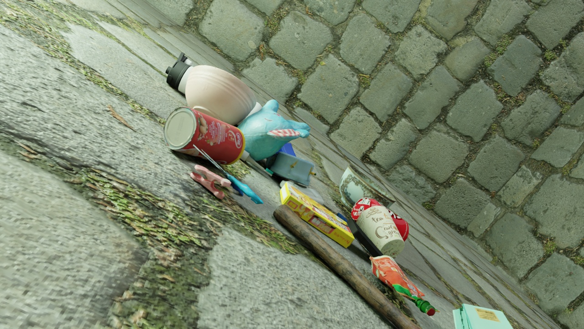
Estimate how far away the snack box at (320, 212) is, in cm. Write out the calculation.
Edge pixels: (280, 189), (353, 240)
Physical size across the view ≈ 16.7 cm
Size in pixels = √((353 - 280)² + (240 - 189)²) = 89 px
Focal length ≈ 420 px
Depth = focal length × physical size / size in pixels = 420 × 16.7 / 89 = 78.8 cm
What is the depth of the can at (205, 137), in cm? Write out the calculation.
Edge pixels: (164, 124), (244, 148)
Physical size across the view ≈ 12.9 cm
Size in pixels = √((244 - 164)² + (148 - 124)²) = 84 px
Depth = focal length × physical size / size in pixels = 420 × 12.9 / 84 = 64.5 cm
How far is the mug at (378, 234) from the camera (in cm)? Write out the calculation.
Edge pixels: (365, 209), (401, 252)
Physical size across the view ≈ 12.5 cm
Size in pixels = √((401 - 365)² + (252 - 209)²) = 56 px
Depth = focal length × physical size / size in pixels = 420 × 12.5 / 56 = 93.8 cm
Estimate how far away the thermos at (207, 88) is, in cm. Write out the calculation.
Edge pixels: (165, 71), (258, 110)
Physical size across the view ≈ 23.6 cm
Size in pixels = √((258 - 165)² + (110 - 71)²) = 101 px
Depth = focal length × physical size / size in pixels = 420 × 23.6 / 101 = 98.1 cm
